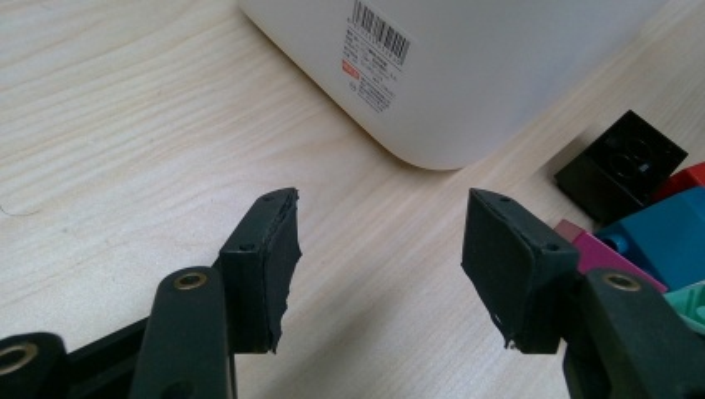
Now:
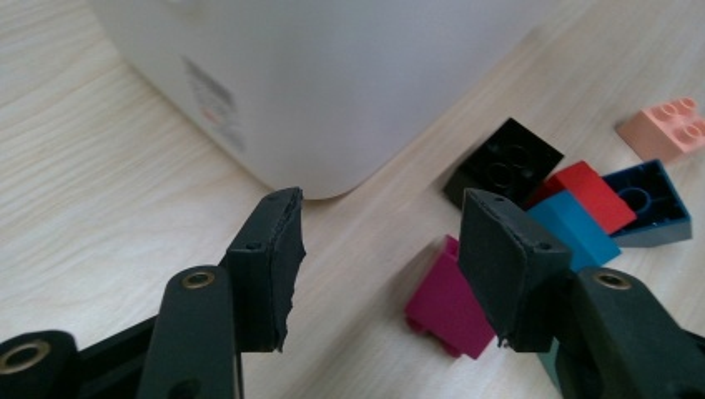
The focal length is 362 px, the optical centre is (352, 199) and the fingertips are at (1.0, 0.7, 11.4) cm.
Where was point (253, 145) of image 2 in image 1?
[400, 104]
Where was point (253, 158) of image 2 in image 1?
[391, 118]
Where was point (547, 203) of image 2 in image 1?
[681, 197]
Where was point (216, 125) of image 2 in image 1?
[357, 80]
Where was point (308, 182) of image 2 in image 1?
[430, 151]
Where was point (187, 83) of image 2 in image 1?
[339, 31]
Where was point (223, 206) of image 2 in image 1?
[339, 167]
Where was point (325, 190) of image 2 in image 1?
[446, 161]
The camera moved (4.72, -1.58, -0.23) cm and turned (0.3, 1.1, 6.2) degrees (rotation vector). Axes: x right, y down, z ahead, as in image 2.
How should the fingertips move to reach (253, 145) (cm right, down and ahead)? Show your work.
Same point in image 1: (400, 104)
Lens distortion: small
Without the rotation = (400, 104) rotated by (-0.3, -1.1, -6.2) degrees = (383, 102)
Shift in x = 383 − 253 = 130 px
Pixels from centre = 383 − 352 = 31 px
Depth = (focal length × move right − pixels from centre × move ahead) ÷ shift = (362 × 4.72 − 31 × (-0.23)) ÷ 130 = (1708.64 − (-7.13)) ÷ 130 = 1715.77 ÷ 130 = 13.2 cm
Right of the camera = (x − centre x) × depth ÷ focal length = (253 − 352) × 13.2 ÷ 362 = -3.6 cm
Down from the camera = (y − centre y) × depth ÷ focal length = (145 − 199) × 13.2 ÷ 362 = -2.0 cm
Offset = (right, down, depth) − fingertips = (-3.6, -2.0, 13.2) − (1.0, 0.7, 11.4) = (-4.6, -2.7, 1.8) cm
Is that point where the fingertips would close? no
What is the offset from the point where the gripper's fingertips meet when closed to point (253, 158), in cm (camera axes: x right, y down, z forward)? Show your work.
Same point in image 1: (391, 118)
Lens distortion: small
Without the rotation = (391, 118) rotated by (-0.3, -1.1, -6.2) degrees = (375, 117)
Shift in x = 375 − 253 = 122 px
Pixels from centre = 375 − 352 = 23 px
Depth = (focal length × move right − pixels from centre × move ahead) ÷ shift = (362 × 4.72 − 23 × (-0.23)) ÷ 122 = (1708.64 − (-5.29)) ÷ 122 = 1713.93 ÷ 122 = 14.0 cm
Right of the camera = (x − centre x) × depth ÷ focal length = (253 − 352) × 14.0 ÷ 362 = -3.8 cm
Down from the camera = (y − centre y) × depth ÷ focal length = (158 − 199) × 14.0 ÷ 362 = -1.6 cm
Offset = (right, down, depth) − fingertips = (-3.8, -1.6, 14.0) − (1.0, 0.7, 11.4) = (-4.8, -2.3, 2.6) cm
Is that point where the fingertips would close? no
